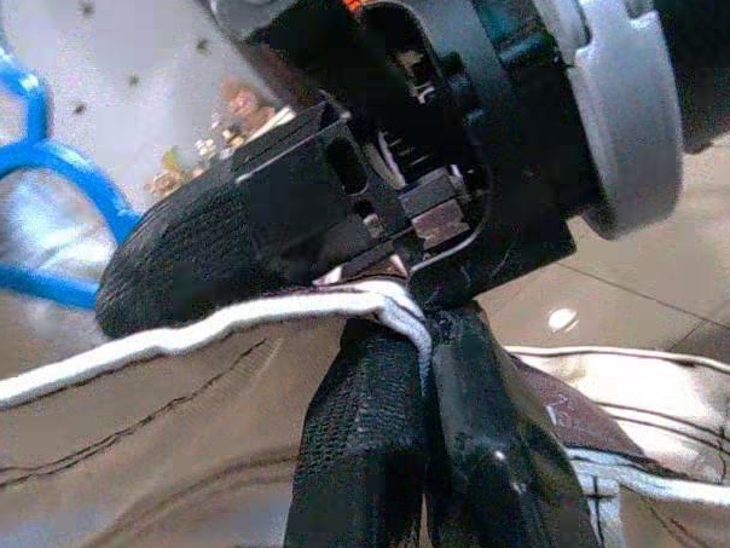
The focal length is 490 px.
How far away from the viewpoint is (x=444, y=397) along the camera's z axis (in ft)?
0.205

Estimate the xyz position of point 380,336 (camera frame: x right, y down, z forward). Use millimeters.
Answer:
(2, 9, 72)

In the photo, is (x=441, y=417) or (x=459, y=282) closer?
(x=441, y=417)

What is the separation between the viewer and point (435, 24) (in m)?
0.074

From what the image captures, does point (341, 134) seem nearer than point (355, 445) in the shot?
No

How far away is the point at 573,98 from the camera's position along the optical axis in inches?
2.91

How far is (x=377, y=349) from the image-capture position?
0.070 metres

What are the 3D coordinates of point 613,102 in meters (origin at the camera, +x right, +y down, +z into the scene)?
(0.037, -0.026, 0.072)

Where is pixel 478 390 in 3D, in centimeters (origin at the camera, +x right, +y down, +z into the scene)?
(1.5, 1.5, 6.2)

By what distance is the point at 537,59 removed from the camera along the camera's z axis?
0.072 meters

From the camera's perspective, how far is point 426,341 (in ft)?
0.236

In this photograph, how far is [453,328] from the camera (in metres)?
0.073

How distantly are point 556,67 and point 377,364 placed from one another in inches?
2.03

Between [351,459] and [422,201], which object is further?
[422,201]

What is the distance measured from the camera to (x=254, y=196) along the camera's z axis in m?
0.093

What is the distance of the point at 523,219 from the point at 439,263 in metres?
0.016

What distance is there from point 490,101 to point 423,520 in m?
0.062

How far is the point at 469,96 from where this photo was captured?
75mm

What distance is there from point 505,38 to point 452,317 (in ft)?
0.140
